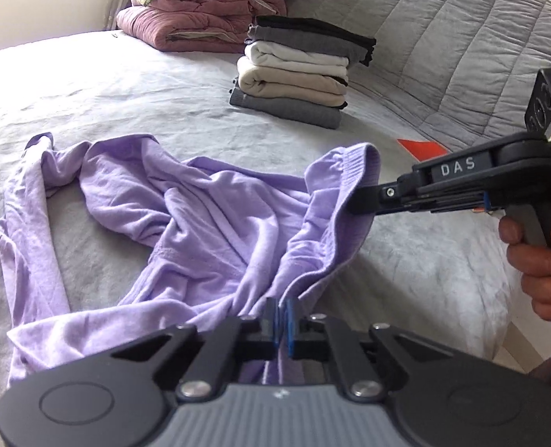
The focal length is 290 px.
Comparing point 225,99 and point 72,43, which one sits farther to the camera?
point 72,43

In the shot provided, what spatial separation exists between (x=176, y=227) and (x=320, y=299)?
0.117 metres

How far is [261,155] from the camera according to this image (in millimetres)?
352

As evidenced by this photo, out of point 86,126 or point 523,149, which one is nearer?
point 523,149

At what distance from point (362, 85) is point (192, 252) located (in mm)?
794

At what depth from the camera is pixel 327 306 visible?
20.6cm

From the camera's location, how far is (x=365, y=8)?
0.751m

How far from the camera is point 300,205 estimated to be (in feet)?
0.867

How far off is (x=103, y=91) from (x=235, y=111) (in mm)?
246

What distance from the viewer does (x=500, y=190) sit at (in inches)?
5.34

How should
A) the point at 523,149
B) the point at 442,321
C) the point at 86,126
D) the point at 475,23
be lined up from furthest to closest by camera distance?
1. the point at 475,23
2. the point at 86,126
3. the point at 442,321
4. the point at 523,149

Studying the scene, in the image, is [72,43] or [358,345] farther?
[72,43]

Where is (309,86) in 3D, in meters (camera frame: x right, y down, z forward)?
(0.059, -0.242, 0.475)

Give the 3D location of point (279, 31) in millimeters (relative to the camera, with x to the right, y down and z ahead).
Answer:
(6, -325, 417)

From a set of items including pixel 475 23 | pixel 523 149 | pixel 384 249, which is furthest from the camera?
pixel 475 23

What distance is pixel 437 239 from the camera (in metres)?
0.320

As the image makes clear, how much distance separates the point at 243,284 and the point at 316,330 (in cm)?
8.5

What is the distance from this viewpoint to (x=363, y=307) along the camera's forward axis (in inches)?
8.46

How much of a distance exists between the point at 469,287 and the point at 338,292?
0.561 ft

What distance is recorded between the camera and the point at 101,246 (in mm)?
191

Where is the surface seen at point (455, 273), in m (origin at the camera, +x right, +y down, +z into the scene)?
(0.200, 0.054, 0.277)

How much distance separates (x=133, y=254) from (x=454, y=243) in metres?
0.357

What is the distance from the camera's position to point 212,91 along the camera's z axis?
0.509 m
